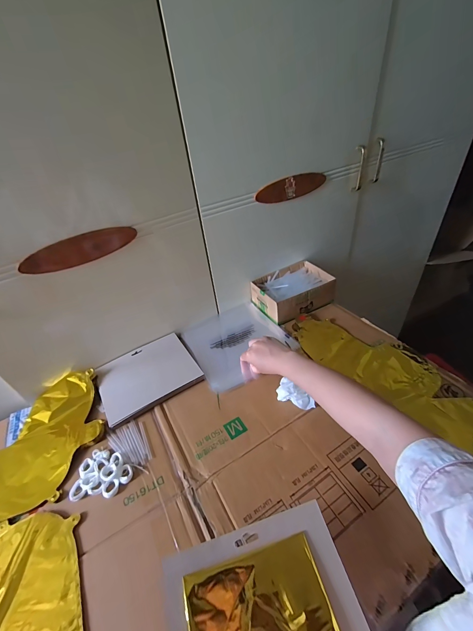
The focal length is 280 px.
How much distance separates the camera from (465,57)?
0.846m

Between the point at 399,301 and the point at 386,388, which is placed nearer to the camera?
the point at 386,388

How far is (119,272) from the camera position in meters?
0.647

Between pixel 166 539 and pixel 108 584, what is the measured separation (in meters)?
0.080

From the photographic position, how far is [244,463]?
452 millimetres

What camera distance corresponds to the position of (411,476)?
0.269 m

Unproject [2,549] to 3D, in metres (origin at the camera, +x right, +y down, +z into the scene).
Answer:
(-0.329, 0.331, 0.392)

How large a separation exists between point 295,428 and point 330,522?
141 mm

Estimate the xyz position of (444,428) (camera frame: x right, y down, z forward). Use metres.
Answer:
(0.365, 0.199, 0.481)

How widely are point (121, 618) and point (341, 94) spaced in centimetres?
108.4

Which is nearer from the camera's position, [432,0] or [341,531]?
[341,531]

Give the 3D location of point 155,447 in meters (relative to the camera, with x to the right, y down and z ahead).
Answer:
(-0.142, 0.234, 0.491)

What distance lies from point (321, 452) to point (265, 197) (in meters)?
0.526

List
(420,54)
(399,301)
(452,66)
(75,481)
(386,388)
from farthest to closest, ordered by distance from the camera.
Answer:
1. (399,301)
2. (420,54)
3. (452,66)
4. (386,388)
5. (75,481)

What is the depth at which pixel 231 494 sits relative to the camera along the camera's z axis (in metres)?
0.421

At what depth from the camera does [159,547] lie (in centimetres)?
38.0

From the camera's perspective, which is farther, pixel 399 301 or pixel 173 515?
pixel 399 301

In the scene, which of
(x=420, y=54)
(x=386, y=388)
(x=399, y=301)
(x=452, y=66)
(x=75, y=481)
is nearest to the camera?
(x=75, y=481)

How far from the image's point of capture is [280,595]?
0.948 feet

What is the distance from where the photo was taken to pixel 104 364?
0.646 m

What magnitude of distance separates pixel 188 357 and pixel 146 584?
371 mm

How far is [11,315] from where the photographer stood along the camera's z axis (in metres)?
0.518

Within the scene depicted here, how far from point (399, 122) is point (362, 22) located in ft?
1.924
